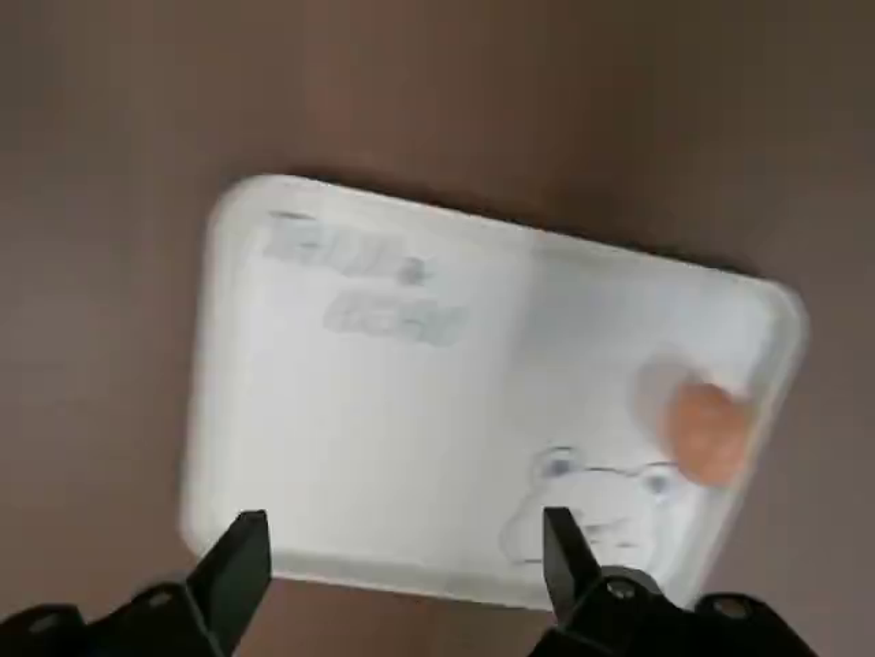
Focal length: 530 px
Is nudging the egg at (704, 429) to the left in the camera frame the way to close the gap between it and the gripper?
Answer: Yes
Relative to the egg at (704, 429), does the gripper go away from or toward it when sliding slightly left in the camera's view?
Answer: Away from
